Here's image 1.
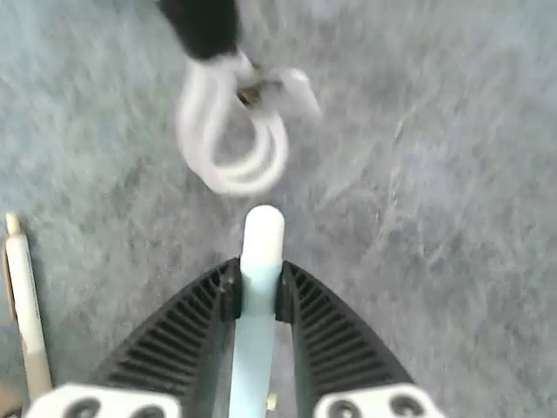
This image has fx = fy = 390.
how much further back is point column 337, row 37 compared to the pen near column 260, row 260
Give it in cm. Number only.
10.8
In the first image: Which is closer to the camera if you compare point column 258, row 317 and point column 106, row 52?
point column 258, row 317
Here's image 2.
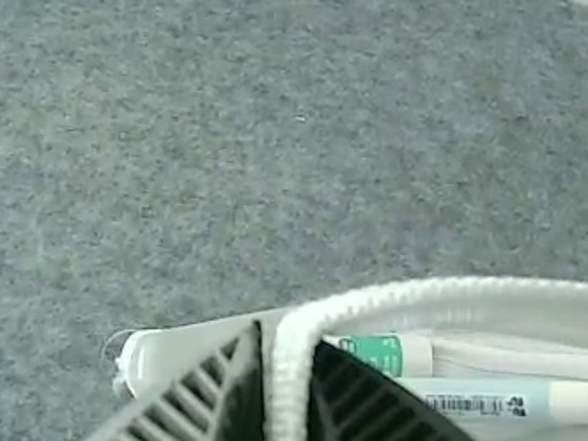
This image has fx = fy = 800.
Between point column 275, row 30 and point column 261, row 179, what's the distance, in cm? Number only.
8.4
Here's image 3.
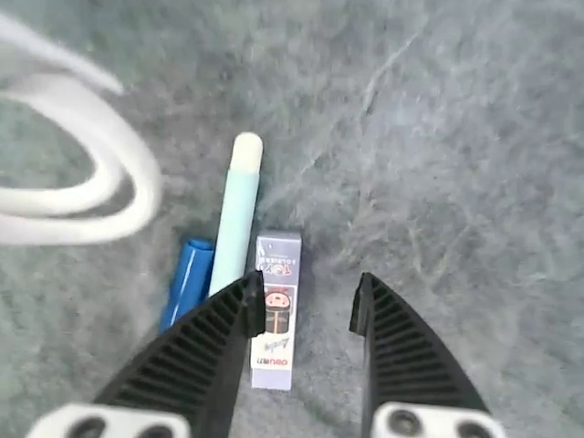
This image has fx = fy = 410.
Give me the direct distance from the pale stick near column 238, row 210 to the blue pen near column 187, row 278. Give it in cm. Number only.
3.3
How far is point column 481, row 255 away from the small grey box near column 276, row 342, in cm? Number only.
8.6
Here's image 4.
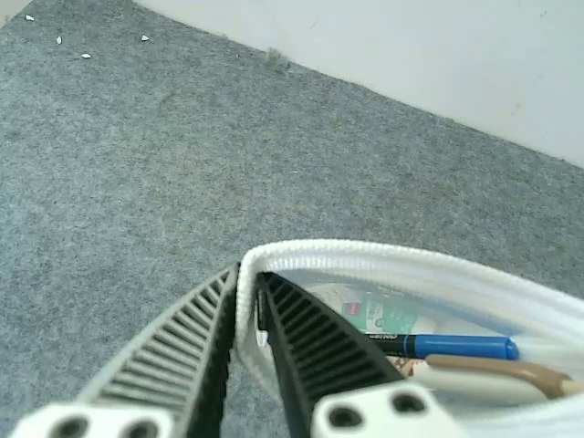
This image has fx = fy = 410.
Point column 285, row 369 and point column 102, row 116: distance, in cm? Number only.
33.8
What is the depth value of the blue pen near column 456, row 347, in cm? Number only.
14.7
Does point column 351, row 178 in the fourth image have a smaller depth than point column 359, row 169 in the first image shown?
no
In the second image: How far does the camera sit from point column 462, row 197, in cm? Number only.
34.3
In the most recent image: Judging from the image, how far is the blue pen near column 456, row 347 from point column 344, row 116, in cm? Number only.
27.9
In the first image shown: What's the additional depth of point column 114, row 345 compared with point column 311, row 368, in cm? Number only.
14.1
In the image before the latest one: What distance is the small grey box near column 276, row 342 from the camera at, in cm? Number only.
15.2
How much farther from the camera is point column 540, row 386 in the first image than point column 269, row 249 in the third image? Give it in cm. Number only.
7.6
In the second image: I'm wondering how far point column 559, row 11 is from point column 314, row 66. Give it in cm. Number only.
13.4
